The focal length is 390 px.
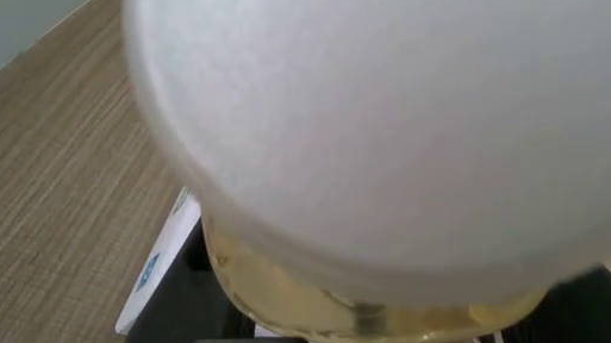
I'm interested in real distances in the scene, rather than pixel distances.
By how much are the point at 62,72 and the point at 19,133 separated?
0.172 feet

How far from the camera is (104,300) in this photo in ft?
0.618

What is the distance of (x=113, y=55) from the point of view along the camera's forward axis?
271mm

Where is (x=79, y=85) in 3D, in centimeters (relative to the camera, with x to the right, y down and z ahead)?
(-13.8, -5.3, 24.6)

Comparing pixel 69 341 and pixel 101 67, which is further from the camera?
pixel 101 67

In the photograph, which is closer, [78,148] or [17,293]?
[17,293]

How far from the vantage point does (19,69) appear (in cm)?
23.0

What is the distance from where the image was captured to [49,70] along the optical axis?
240mm

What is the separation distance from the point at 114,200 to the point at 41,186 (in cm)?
3.4

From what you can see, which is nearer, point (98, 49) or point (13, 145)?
point (13, 145)

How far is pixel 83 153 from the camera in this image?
223 mm

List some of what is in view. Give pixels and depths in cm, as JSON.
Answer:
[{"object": "scanner", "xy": [151, 272], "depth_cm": 17.5}]

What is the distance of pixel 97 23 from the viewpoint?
0.916ft

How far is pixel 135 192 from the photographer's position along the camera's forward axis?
0.226m

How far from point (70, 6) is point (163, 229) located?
0.589 ft

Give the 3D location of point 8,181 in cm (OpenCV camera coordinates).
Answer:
(-14.3, 0.5, 19.6)

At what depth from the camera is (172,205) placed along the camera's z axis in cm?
23.3
